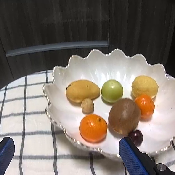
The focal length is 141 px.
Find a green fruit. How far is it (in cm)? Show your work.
Position in the image: (112, 91)
Edge pixels: (101, 98), (121, 84)
Apparent size = √((121 − 101)² + (98 − 84)²) = 24 px
True size ≈ 5.1 cm
Depth = focal length × true size / apparent size = 141 × 5.1 / 24 = 30.0 cm
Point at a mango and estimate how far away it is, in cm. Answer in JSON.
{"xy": [82, 91], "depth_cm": 28.2}
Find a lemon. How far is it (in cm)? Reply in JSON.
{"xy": [145, 86], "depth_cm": 25.7}
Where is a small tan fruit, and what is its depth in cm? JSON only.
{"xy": [87, 106], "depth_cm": 26.9}
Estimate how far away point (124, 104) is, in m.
0.224
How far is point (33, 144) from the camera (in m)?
0.248
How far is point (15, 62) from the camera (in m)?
0.788
